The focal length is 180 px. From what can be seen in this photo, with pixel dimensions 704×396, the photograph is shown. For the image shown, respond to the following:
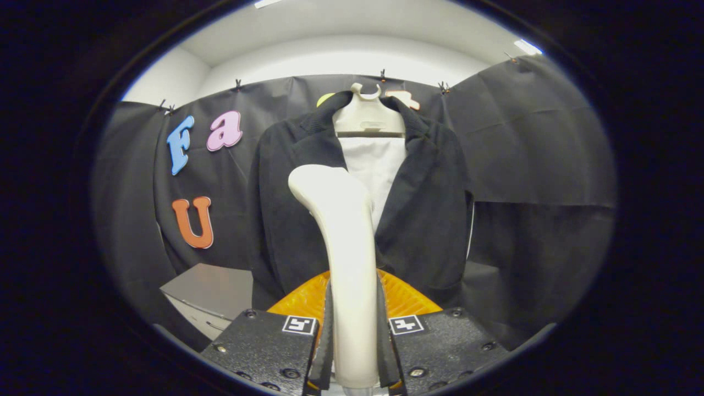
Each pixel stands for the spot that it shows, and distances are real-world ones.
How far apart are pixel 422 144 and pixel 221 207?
83.1 cm

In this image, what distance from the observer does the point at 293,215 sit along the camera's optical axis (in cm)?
25.0

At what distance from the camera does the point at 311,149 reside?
0.846 feet

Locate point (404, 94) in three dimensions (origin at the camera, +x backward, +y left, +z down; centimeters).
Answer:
(-73.1, -24.4, -62.3)

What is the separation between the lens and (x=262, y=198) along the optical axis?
0.874 ft

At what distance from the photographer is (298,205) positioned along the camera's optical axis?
0.25m

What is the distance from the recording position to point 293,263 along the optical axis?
24.1 cm

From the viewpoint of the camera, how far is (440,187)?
27.9 centimetres

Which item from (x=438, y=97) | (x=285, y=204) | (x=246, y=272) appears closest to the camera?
(x=285, y=204)

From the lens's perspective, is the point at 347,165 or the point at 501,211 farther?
the point at 501,211

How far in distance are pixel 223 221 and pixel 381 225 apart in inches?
30.07

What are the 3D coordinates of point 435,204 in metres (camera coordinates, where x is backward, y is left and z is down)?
(-0.276, -0.130, 0.008)

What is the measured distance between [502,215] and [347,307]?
76.1cm

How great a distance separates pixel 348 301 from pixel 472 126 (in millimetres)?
862

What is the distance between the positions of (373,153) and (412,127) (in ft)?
0.32

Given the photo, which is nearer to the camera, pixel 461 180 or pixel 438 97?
pixel 461 180

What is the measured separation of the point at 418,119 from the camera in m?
0.29

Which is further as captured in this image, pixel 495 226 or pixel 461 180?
pixel 495 226

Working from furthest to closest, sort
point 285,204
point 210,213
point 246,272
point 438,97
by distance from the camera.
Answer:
point 438,97
point 210,213
point 246,272
point 285,204

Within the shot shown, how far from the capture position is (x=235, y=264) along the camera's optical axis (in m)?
0.65

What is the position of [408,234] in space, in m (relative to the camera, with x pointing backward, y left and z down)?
(-0.265, -0.080, 0.061)

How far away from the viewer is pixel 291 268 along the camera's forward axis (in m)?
0.24

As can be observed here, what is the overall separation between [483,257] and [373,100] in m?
0.86
